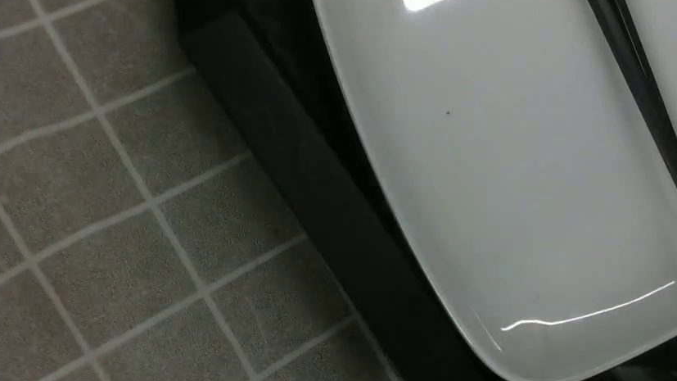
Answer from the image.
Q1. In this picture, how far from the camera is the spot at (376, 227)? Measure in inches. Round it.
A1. 11

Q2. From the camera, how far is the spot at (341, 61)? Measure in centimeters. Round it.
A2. 30

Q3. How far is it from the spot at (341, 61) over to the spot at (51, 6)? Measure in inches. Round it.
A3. 4

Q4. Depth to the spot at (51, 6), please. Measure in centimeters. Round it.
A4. 29

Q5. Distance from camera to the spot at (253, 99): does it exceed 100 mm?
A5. Yes

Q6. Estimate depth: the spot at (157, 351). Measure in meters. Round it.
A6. 0.28

